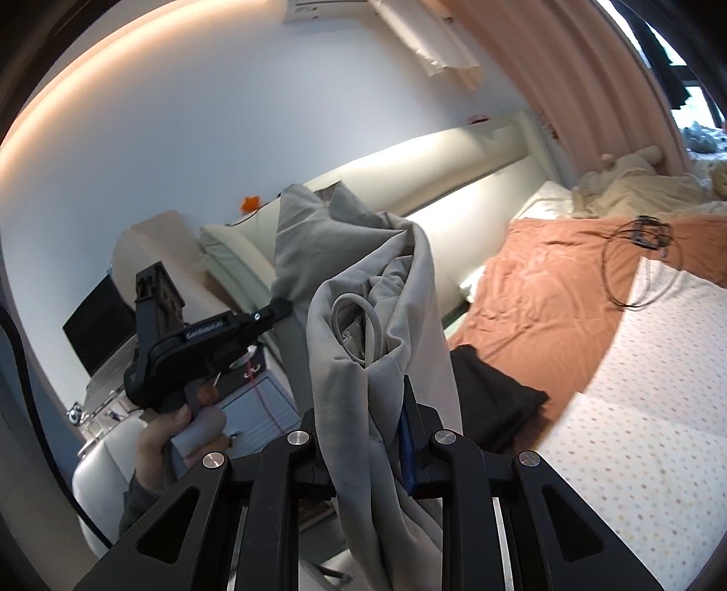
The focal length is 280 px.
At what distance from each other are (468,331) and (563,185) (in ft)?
4.18

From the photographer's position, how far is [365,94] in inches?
39.35

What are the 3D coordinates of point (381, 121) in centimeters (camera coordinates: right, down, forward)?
(6.0, -86.6, 104.6)

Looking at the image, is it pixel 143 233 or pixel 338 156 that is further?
pixel 338 156

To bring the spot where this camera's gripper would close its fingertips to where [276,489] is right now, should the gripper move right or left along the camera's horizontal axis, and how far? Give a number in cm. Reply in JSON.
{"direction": "left", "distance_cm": 2.4}

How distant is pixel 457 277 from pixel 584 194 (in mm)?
864

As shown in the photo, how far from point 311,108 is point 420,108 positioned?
559 millimetres

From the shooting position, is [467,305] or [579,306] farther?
[467,305]

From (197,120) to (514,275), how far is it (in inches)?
49.89

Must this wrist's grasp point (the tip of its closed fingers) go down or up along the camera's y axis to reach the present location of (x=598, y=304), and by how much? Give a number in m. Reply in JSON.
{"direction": "up", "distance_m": 0.062}

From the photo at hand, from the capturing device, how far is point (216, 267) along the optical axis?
2.216ft

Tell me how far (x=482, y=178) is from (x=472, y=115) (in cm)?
50.8

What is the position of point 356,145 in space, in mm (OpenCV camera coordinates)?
(-47, -701, 1020)

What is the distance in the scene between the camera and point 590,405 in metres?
0.37

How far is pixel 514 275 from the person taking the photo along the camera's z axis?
2.686ft

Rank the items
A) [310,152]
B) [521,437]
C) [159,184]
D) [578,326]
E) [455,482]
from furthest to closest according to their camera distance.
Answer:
[310,152]
[159,184]
[578,326]
[521,437]
[455,482]

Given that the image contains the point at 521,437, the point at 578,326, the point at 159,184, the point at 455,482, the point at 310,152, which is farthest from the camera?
the point at 310,152

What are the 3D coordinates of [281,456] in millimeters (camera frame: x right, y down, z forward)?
(-25, 41, 70)

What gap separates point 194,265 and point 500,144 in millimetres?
1493

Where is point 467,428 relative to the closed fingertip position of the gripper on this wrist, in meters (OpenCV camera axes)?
(0.174, 0.166, 0.316)

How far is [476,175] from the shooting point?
44.22 inches

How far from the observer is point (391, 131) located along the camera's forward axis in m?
1.07

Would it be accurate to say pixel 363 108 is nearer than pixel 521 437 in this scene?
No

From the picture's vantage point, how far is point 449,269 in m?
1.00

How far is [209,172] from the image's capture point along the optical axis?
2.577ft

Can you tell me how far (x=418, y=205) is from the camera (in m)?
1.03

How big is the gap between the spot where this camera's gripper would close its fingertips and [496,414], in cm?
41.2
